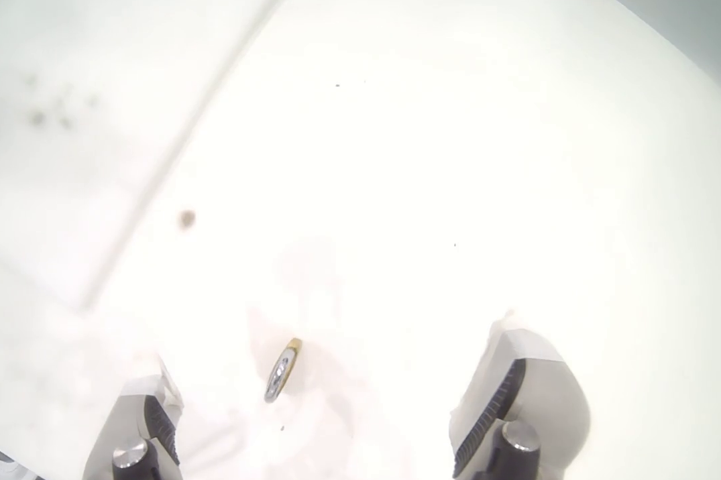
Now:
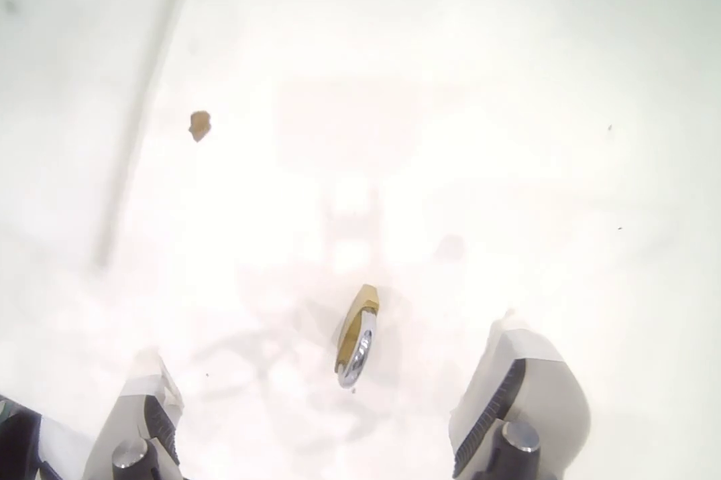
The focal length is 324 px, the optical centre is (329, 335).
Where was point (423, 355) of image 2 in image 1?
[338, 397]
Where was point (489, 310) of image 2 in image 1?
[386, 361]
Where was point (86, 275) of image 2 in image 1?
[69, 314]
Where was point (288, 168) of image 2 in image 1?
[243, 252]
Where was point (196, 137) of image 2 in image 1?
[182, 228]
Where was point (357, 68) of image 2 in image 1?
[294, 197]
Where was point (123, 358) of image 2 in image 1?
[81, 390]
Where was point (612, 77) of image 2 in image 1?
[453, 213]
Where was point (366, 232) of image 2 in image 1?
[296, 299]
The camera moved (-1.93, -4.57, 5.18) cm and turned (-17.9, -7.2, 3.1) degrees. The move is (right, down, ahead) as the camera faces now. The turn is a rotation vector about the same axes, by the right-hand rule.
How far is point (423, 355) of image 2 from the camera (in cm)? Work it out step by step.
Same point in image 1: (338, 397)
Lens distortion: small
With the camera's turn undone = (338, 397) rotated by (17.9, 7.2, -3.1) degrees = (380, 293)
Parallax in y = 293 - 355 = -62 px
Pixels from centre = 293 - 335 = -42 px
Depth = (focal length · move down - pixels from centre · move ahead) / parallax = (324 · (-4.57) - (-42) · 5.18) / (-62) = (-1480.68 - (-217.56)) / (-62) = -1263.12 / (-62) = 20.4 cm
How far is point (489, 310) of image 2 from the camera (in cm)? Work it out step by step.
Same point in image 1: (386, 361)
Lens distortion: small
With the camera's turn undone = (386, 361) rotated by (17.9, 7.2, -3.1) degrees = (430, 253)
Parallax in x = 430 - 489 = -59 px
Pixels from centre = 430 - 329 = 101 px
Depth = (focal length · move right - pixels from centre · move ahead) / parallax = (324 · (-1.93) - 101 · 5.18) / (-59) = (-625.32 - 523.18) / (-59) = -1148.5 / (-59) = 19.5 cm
